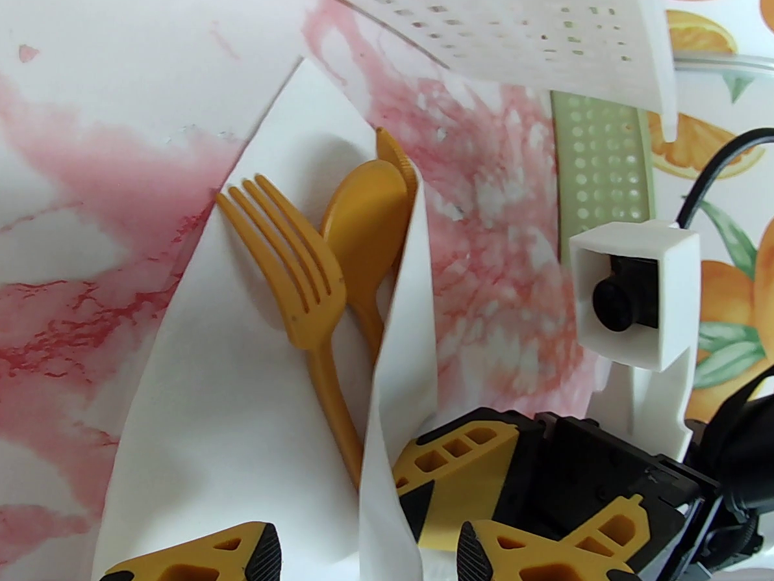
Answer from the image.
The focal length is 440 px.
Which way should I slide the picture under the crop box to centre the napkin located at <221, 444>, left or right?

right

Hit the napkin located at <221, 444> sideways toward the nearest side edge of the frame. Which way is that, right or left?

left

